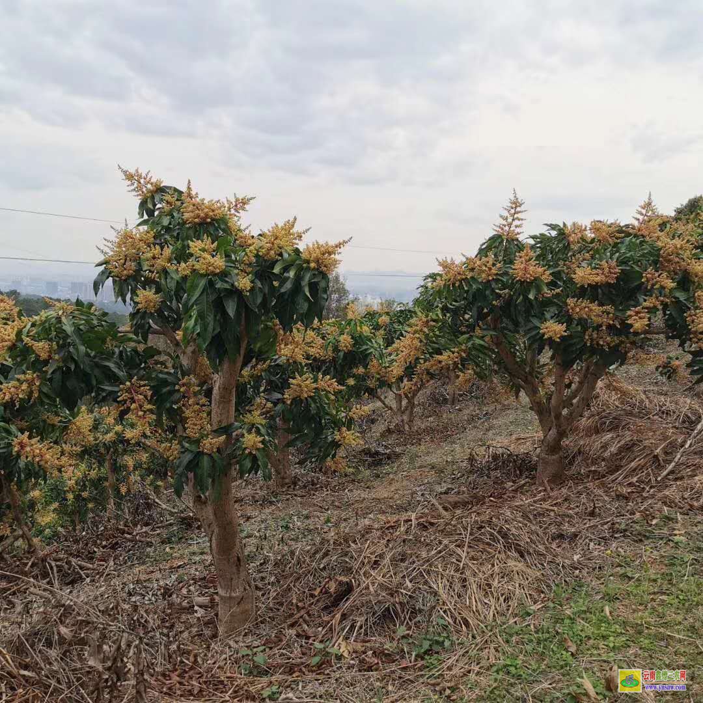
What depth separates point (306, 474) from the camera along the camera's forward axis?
7.58 meters

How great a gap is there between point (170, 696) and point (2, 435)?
1.45 metres

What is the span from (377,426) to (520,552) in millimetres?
8860

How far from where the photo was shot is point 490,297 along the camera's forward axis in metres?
3.93

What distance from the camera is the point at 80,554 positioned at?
5.24 metres

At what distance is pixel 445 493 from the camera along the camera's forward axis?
17.7 ft

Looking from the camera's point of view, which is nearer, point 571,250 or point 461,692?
point 461,692

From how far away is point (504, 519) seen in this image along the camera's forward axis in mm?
3576

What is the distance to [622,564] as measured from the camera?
3098 millimetres

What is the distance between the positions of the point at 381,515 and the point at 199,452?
2142 mm

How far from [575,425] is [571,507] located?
2121mm

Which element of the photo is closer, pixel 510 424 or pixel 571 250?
pixel 571 250

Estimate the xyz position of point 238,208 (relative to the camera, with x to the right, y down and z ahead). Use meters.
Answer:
(-0.59, -0.75, 2.86)

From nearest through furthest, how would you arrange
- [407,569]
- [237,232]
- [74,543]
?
[237,232], [407,569], [74,543]

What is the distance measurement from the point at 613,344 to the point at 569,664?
2.30 m

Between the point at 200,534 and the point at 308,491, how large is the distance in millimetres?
1653

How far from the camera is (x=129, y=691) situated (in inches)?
82.1

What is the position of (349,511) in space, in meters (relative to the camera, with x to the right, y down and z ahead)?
(-0.02, 1.55, 5.29)

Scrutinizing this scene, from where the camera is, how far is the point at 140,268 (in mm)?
2803

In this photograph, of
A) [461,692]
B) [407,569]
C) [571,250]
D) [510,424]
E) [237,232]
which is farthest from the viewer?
[510,424]

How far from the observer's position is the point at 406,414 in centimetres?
1011

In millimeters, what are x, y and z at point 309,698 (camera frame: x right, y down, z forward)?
(-181, 1501, 2361)

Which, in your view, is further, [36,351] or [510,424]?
[510,424]
